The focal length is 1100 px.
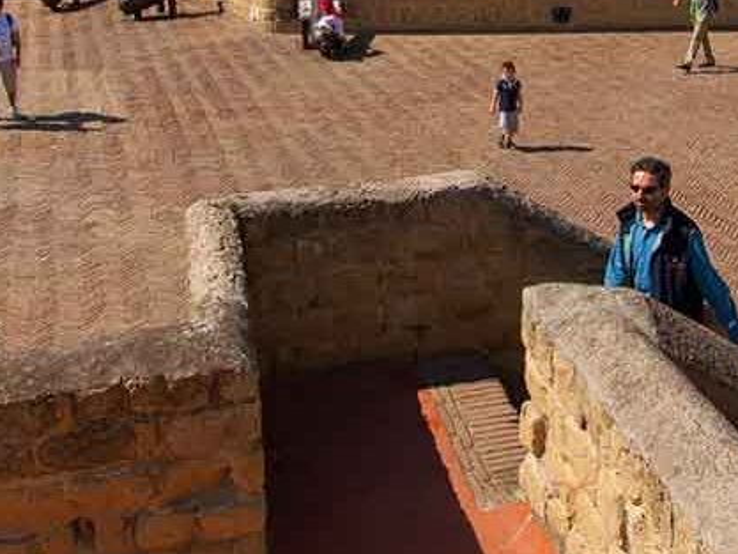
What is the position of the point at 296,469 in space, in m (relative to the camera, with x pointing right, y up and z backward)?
(-0.30, -0.78, -4.71)

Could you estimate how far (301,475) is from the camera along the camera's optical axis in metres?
4.68

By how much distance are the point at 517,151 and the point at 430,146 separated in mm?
934

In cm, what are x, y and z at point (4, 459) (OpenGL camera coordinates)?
(-114, -56, -359)

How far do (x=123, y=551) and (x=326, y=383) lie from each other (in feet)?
5.71

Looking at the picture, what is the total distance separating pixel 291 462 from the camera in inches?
188

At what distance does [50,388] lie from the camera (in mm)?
3574

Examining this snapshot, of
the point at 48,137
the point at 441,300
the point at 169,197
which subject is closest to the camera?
the point at 441,300

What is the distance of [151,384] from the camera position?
3649 mm

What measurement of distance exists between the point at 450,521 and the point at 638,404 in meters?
1.23

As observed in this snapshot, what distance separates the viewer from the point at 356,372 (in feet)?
18.1

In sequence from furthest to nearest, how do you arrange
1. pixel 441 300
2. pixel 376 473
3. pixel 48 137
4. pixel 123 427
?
1. pixel 48 137
2. pixel 441 300
3. pixel 376 473
4. pixel 123 427

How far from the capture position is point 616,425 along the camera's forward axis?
11.1 feet

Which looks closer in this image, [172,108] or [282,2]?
[172,108]

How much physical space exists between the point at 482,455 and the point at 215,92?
953 cm

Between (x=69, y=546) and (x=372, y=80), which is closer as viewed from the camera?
(x=69, y=546)

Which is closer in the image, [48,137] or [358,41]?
[48,137]

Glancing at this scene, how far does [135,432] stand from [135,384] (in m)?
0.16

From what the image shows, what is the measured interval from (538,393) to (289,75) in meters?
11.1

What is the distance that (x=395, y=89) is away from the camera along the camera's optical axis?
14195mm

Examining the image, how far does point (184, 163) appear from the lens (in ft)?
34.0

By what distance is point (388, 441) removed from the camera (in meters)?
4.92

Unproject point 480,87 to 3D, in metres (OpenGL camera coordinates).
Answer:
(1.48, 2.51, -14.39)
